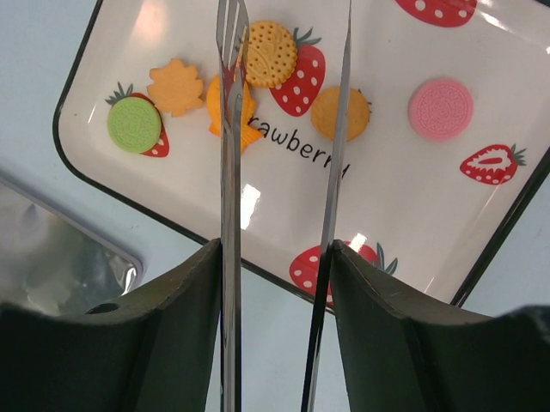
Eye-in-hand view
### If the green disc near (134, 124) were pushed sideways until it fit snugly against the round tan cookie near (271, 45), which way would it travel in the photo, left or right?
right

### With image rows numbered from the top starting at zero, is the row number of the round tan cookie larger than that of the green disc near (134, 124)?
no

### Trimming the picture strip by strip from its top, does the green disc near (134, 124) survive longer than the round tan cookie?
yes

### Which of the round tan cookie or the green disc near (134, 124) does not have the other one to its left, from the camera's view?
the green disc

